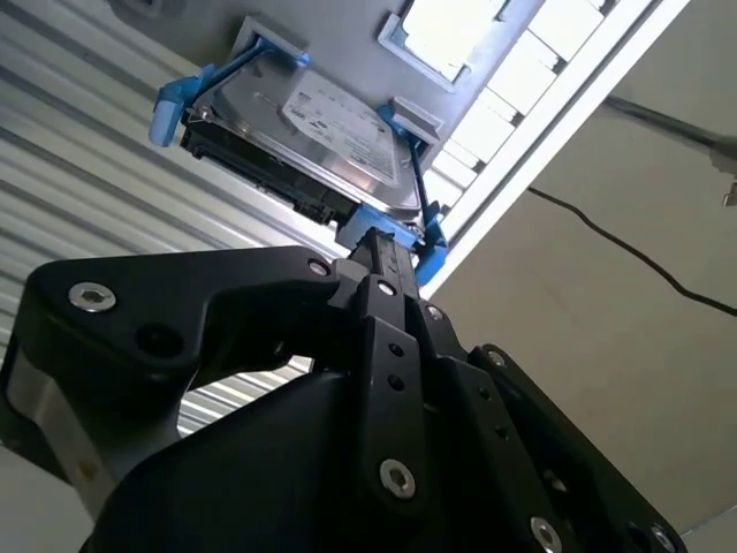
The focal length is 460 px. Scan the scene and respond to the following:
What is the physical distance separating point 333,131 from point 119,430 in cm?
16.8

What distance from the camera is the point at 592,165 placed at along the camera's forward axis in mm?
1147

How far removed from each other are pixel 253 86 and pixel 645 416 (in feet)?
6.653

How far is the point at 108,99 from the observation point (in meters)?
0.305

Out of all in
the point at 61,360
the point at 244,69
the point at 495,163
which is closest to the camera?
the point at 61,360

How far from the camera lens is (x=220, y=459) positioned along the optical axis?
0.064 m

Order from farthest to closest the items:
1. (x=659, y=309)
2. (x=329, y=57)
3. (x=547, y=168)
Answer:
(x=659, y=309), (x=547, y=168), (x=329, y=57)

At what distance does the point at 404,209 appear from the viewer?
18.5 cm

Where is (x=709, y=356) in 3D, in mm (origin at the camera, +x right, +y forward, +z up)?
(1198, 1574, -287)

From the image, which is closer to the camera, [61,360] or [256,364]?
[61,360]

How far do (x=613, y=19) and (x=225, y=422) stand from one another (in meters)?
0.328

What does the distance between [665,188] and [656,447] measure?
1.249 metres

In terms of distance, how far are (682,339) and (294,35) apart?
1.708m

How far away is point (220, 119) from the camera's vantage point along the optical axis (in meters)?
0.162

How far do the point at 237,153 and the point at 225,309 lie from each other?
0.093 m

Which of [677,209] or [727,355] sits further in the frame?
[727,355]

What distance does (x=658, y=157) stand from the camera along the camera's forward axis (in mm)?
1139

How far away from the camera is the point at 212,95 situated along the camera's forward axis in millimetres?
168

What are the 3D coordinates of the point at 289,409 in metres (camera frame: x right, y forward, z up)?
(-0.013, 0.078, -0.023)

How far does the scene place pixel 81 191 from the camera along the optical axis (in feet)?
1.113

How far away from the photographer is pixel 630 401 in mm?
1697

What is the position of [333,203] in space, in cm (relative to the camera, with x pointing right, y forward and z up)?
(-1.3, 17.6, 2.7)

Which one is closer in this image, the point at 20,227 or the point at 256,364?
the point at 256,364
